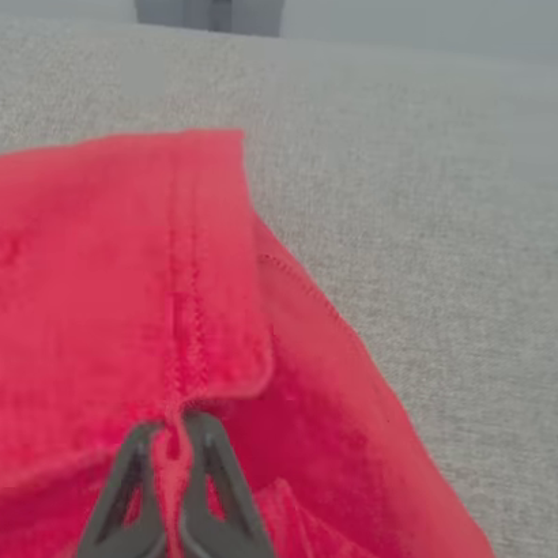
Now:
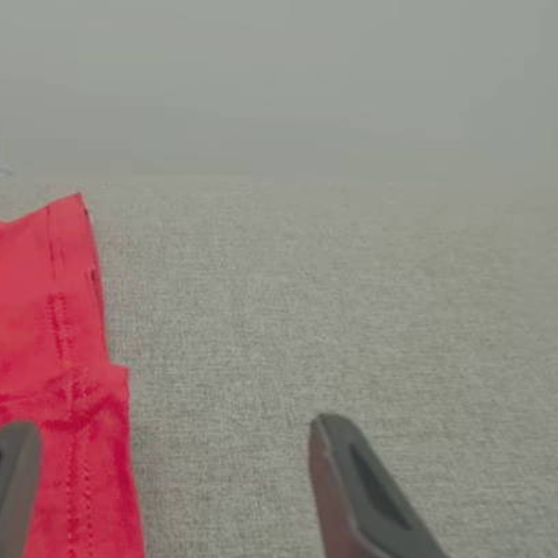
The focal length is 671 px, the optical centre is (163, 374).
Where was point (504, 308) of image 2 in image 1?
out of view
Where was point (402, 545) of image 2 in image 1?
on the gripper
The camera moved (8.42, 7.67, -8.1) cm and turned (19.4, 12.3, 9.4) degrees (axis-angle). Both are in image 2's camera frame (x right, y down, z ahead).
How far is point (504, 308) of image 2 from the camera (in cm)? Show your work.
Match in image 1: out of view, so can't triangulate
Depth ≈ 26.9 cm
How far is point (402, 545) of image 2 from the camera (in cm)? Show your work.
Match in image 1: it moves with the camera, so can't triangulate
Depth ≈ 8.1 cm
